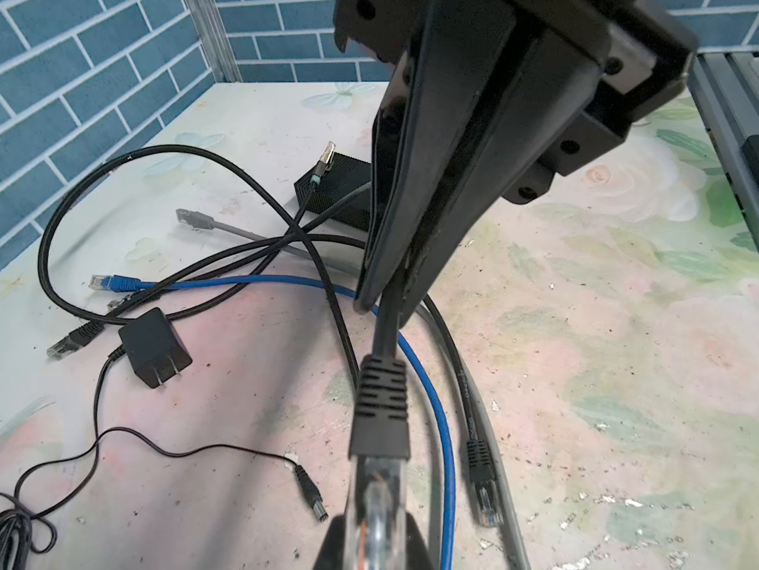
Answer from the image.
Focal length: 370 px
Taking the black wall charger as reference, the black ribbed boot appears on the right side in the photo.
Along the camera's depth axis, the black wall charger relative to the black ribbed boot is farther.
